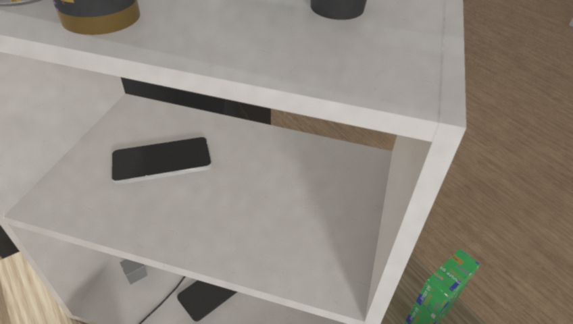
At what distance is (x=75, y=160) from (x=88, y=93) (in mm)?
112

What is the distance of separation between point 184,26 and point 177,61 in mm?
56

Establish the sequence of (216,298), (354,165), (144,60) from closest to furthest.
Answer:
(144,60) → (354,165) → (216,298)

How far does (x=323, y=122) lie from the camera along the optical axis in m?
2.232

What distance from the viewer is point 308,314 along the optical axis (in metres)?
0.786

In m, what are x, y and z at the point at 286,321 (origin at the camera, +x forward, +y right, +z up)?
(0.775, -0.001, -0.295)

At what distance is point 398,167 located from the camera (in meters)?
0.505

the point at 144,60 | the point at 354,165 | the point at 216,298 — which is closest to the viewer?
the point at 144,60

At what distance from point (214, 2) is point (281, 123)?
1.824 meters

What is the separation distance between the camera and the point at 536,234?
1754 millimetres

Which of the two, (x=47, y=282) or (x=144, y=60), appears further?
(x=47, y=282)

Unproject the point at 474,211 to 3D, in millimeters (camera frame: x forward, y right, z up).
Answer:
(1831, 822, -217)

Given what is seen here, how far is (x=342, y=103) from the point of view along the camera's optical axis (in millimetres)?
284

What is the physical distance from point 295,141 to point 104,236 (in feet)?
1.051

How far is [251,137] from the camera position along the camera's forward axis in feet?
2.286

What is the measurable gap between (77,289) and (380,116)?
27.78 inches

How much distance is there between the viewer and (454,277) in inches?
26.16

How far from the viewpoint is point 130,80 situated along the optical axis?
900 mm

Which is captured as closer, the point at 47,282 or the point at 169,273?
the point at 47,282

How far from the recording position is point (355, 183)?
630 millimetres

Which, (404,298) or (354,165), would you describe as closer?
(354,165)

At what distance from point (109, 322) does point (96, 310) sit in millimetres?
39

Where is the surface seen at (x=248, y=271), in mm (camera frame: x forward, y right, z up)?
(518, -46, -136)
